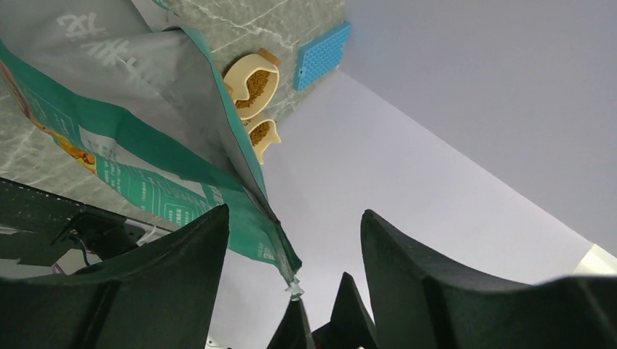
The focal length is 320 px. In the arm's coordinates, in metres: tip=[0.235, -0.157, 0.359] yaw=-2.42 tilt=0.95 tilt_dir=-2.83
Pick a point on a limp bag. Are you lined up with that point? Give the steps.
Limp bag: pixel (110, 73)
Spot straight below the gripper: (142, 91)
Error right in the image: about -0.005 m
Error up in the image: about 0.004 m
Image right, in the arm's axes = (cos(yaw), sin(yaw)) = (cos(-2.42), sin(-2.42)) = (-0.751, -0.661)
Image up, in the arm's axes = (-sin(yaw), cos(yaw)) = (0.661, -0.751)
Move = error right * image right + error up * image up = -0.005 * (-0.751, -0.661) + 0.004 * (0.661, -0.751) = (0.006, 0.000) m
Target = tip + move = (0.235, -0.157) + (0.006, 0.000) = (0.241, -0.157) m
Distance to move = sqrt(0.006^2 + 0.000^2) = 0.006 m
Lined up (within 0.02 m)? 0.006 < 0.02, so yes
